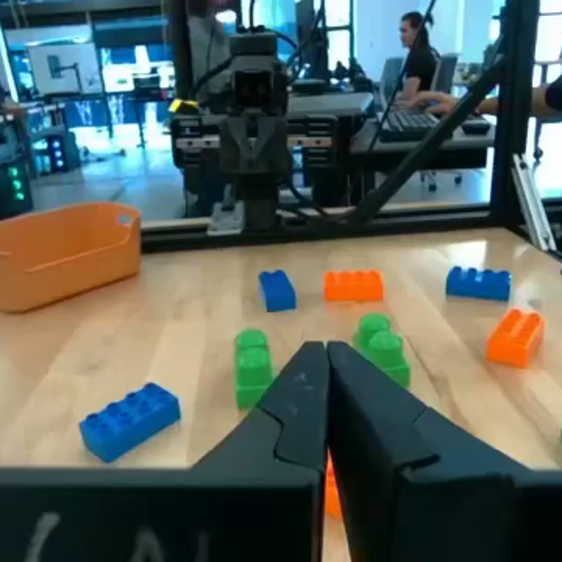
Q1. Regarding the picture, is the blue block at pixel (114, 430) down or up from the orange block at pixel (514, 341)?
A1. down

Q2. Looking at this image, is the blue block at pixel (114, 430) placed to the right or the left of the orange block at pixel (514, 341)?
A2. left

Q3. Is the orange block at pixel (514, 341) under 8 cm across? True or false?
A3. true

Q4. Would a 2 cm gap between the fingers be too small for the blue block at pixel (114, 430)? True or false?
A4. true

